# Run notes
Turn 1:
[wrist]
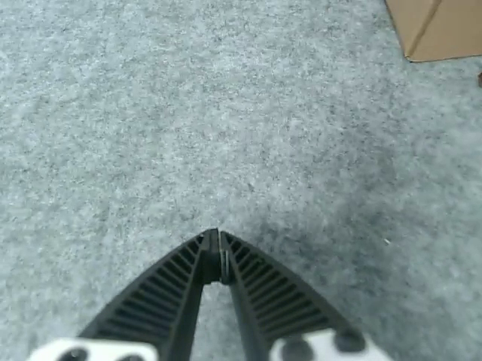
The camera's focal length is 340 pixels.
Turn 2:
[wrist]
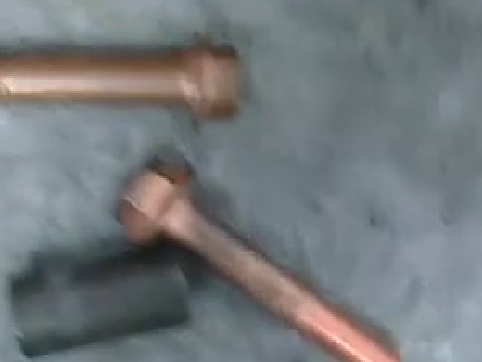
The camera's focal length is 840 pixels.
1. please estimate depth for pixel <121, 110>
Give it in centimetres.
Somewhere near 18.5 cm.
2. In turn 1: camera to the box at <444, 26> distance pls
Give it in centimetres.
Its depth is about 17.5 cm.
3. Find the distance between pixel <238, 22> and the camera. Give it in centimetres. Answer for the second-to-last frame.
Its depth is about 21.8 cm.
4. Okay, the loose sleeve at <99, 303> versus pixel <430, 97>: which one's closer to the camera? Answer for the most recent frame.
Going with the loose sleeve at <99, 303>.
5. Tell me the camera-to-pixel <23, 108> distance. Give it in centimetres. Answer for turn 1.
Pixel <23, 108> sits about 20.1 cm away.
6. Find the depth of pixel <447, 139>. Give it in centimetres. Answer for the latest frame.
About 19.6 cm.
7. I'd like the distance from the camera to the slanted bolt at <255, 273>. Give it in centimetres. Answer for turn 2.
Its depth is about 18.0 cm.
